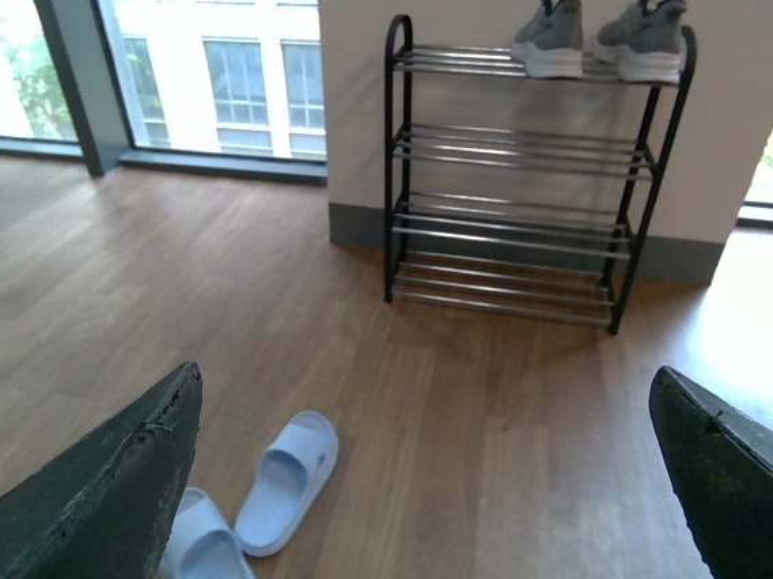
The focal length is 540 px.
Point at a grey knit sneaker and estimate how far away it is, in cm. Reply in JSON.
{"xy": [549, 45], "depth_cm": 80.2}
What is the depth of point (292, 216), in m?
1.382
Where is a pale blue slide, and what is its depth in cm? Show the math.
Pixel: (295, 466)
Opposite edges: (243, 549), (325, 418)
Span in the image = √((325 − 243)² + (549 − 418)²) = 155 px
Real span ≈ 19.7 cm
Distance from the camera = focal length × real span ÷ span in the image = 540 × 19.7 ÷ 155 = 68.6 cm
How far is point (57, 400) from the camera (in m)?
0.863
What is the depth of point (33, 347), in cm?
96.6
